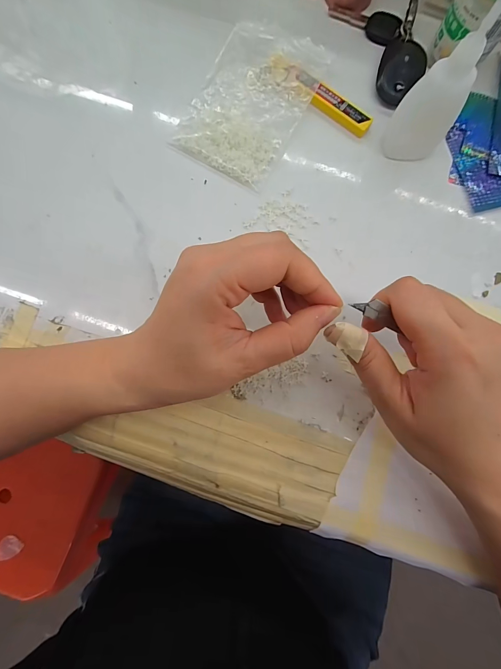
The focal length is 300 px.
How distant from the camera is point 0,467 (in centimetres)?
48.7

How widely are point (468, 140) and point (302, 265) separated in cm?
23.9

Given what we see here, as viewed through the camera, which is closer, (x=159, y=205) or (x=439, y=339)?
(x=439, y=339)

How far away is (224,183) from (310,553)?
422 millimetres

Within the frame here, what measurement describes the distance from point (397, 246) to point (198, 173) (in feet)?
0.580

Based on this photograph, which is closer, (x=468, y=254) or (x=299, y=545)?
(x=468, y=254)

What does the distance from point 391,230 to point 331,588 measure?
39.5cm

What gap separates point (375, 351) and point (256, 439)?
0.352 ft

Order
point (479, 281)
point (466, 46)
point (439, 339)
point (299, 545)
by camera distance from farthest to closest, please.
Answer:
point (299, 545) → point (479, 281) → point (466, 46) → point (439, 339)

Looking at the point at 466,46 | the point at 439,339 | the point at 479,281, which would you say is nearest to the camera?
the point at 439,339

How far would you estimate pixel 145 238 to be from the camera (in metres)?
0.245

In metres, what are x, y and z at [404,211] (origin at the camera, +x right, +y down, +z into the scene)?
(0.128, -0.102, 0.250)

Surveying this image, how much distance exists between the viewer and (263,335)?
0.154m

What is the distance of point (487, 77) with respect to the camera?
26.3 cm

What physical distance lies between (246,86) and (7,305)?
26.2 cm

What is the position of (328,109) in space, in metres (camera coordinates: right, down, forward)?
(0.065, -0.188, 0.252)

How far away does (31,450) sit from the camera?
518 millimetres

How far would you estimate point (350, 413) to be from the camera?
226 millimetres

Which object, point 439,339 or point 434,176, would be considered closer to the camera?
point 439,339

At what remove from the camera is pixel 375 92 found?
0.859ft

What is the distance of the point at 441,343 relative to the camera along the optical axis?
0.462ft

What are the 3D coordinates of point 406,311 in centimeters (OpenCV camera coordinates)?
(7.9, -1.2, 15.2)

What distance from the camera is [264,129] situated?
0.821 ft
